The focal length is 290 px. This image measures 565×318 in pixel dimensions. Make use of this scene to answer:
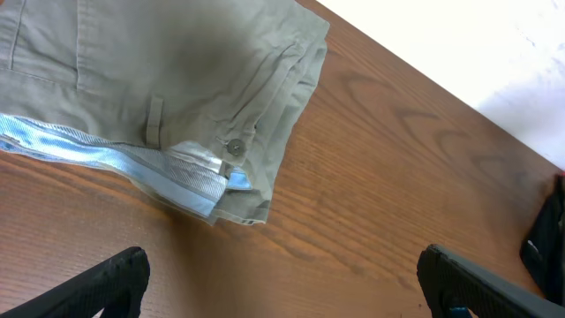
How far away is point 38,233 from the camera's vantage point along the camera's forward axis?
0.229 meters

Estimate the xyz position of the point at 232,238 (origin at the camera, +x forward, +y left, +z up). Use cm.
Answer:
(29.7, 5.5, -8.2)

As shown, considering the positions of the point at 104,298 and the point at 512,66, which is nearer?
the point at 104,298

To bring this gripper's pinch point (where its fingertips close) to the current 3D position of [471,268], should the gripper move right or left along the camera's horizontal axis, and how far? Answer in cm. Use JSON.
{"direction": "right", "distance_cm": 5.1}

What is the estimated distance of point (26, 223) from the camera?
8.92 inches

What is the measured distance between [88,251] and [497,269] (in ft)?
1.951

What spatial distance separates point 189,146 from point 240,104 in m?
0.065

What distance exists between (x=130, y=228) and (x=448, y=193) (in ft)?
1.500

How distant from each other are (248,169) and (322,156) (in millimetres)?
121

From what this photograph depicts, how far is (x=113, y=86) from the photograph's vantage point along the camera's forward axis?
0.794 feet

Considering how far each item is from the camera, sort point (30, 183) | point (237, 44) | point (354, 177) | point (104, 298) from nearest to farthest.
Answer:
point (104, 298) < point (30, 183) < point (237, 44) < point (354, 177)

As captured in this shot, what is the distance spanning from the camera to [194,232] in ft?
0.925

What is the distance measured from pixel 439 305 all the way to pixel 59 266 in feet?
0.903

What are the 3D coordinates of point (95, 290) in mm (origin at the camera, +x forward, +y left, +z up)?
(68, 46, -31)

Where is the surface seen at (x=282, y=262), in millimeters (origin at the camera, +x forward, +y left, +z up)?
(317, 3, -114)

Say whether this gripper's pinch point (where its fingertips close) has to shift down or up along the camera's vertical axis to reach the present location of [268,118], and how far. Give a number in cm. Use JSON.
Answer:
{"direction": "up", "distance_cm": 7.6}

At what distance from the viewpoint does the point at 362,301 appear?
13.88 inches

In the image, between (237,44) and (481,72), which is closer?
(237,44)

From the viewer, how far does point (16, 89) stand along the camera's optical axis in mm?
189

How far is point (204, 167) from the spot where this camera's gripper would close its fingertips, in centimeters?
18.2

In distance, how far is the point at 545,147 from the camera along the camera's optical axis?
23.91 inches

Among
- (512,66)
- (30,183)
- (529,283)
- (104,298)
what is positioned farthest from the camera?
(529,283)

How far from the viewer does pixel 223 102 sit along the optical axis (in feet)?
0.919

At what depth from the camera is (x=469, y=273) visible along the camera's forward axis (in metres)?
0.074

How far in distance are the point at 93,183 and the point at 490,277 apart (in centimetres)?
28.6

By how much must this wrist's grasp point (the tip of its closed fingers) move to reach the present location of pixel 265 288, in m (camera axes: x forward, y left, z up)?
(0.207, 0.020, -0.102)

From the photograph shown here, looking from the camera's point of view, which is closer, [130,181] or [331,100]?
[130,181]
